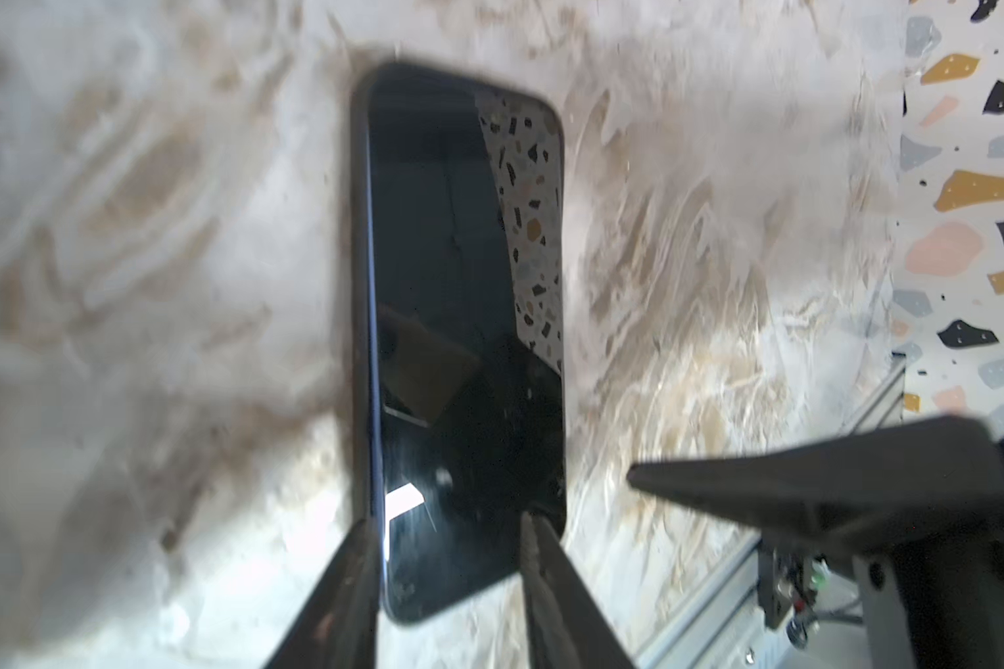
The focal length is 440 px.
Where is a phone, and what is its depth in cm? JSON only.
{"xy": [455, 141], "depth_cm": 13.9}
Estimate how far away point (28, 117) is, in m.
0.086
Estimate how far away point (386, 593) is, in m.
0.135
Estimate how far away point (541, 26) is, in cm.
16.0
